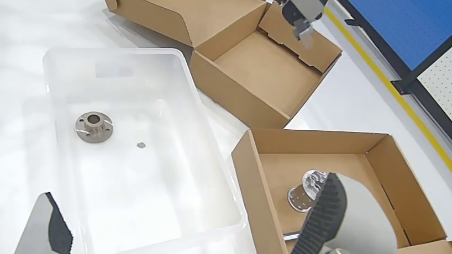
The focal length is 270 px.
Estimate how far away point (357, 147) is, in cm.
52.9
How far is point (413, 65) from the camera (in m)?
1.598
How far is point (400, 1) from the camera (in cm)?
149.9
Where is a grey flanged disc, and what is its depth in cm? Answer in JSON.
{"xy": [94, 129], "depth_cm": 38.9}
